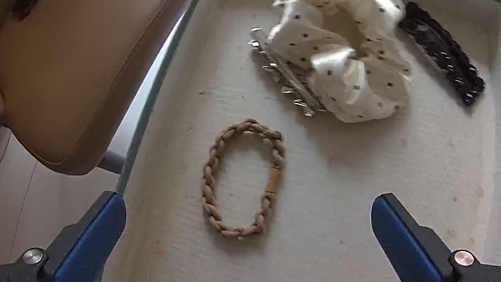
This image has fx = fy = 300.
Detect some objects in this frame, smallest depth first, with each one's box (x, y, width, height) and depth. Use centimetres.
- black hair clip: [398, 2, 87, 104], 16.0 cm
- silver hair clip: [249, 28, 76, 88], 16.5 cm

